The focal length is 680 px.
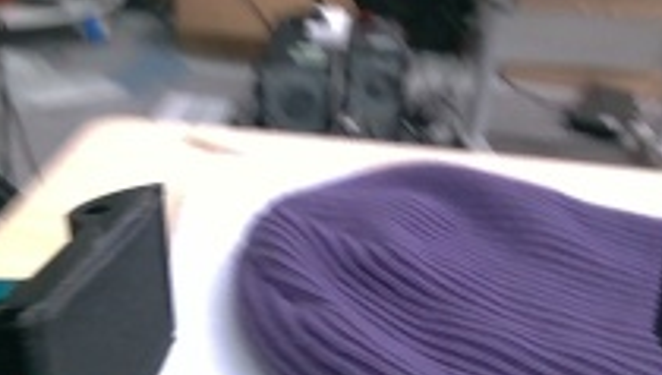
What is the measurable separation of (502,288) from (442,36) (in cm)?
256.6

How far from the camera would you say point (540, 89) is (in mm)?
2545

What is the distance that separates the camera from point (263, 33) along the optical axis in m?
2.419

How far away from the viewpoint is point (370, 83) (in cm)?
166.0

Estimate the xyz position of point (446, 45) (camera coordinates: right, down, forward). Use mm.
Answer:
(464, -571, 2740)

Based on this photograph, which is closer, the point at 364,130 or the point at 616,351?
the point at 616,351

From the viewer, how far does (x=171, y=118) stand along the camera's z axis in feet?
5.348

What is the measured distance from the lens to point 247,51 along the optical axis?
2514 mm

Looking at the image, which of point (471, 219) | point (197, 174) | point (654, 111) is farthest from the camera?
point (654, 111)

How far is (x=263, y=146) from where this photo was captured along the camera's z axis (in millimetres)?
453

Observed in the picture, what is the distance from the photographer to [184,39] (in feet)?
8.524

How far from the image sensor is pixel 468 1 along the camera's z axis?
2633 millimetres

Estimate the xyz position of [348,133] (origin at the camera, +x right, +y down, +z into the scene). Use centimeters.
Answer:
(4.3, -13.2, 167.8)

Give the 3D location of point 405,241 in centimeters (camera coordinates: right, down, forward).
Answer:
(3.0, 2.2, 27.9)

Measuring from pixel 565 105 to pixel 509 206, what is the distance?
2200 mm

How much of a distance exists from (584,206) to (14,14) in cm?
240.2

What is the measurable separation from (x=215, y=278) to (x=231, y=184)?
0.287ft

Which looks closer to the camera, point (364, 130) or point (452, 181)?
point (452, 181)

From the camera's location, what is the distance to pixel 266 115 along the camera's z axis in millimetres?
1505

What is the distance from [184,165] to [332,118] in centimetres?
115.2

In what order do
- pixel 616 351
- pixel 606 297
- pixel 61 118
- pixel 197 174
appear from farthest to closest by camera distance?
pixel 61 118
pixel 197 174
pixel 606 297
pixel 616 351

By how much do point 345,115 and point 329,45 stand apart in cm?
17.4

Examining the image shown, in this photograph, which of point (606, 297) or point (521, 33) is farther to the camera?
point (521, 33)
